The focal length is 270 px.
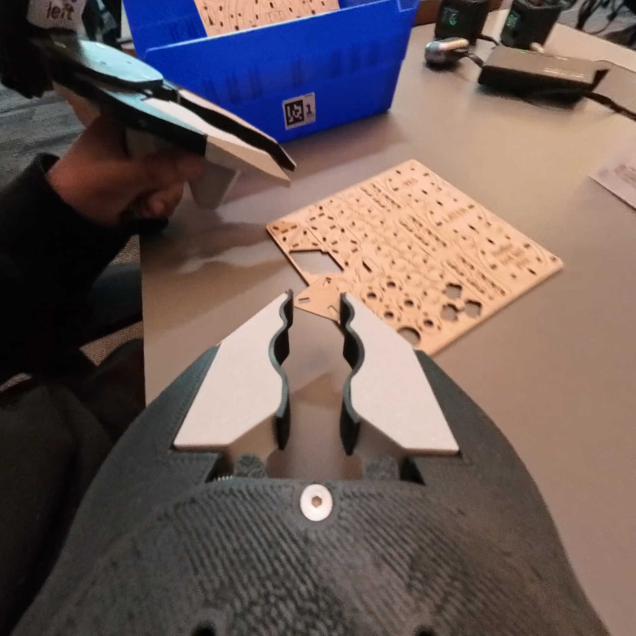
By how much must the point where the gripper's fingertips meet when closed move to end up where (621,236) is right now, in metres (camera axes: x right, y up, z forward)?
(0.266, 0.057, 0.081)

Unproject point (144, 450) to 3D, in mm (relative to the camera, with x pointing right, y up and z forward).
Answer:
(-40, -31, 62)

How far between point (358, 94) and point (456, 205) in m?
0.193

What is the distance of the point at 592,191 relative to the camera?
0.263 meters

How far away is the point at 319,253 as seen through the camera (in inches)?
9.41

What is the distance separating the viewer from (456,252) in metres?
0.230

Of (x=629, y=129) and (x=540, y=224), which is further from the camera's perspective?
(x=629, y=129)

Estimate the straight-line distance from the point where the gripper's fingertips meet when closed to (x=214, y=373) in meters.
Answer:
0.083

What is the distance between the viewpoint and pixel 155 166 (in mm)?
198

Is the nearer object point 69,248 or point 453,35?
point 69,248

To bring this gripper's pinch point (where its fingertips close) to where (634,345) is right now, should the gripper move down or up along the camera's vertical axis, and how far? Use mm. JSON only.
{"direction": "down", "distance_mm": 33}

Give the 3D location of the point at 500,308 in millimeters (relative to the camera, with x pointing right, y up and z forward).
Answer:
(137, 7, 201)

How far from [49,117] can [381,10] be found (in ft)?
9.659

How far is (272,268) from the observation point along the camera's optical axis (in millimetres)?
233

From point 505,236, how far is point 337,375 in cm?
19.6

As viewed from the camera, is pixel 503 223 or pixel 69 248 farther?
pixel 503 223

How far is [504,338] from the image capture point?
0.191 meters

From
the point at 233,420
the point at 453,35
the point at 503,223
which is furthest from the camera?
the point at 453,35

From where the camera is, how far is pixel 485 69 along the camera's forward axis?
358 mm

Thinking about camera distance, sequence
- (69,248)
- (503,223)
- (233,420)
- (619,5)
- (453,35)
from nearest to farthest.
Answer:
(233,420) < (69,248) < (503,223) < (453,35) < (619,5)

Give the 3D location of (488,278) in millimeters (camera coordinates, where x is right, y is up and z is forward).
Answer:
(137, 32, 215)

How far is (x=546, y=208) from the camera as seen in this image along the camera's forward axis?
0.835ft

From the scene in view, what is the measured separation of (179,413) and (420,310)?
7.01 inches

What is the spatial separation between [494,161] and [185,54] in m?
0.319

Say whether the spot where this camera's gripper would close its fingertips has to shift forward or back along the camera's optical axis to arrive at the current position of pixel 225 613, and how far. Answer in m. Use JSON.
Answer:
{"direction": "back", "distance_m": 0.115}

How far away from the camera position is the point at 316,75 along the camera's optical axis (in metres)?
0.287

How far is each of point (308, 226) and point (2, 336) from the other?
0.275 m
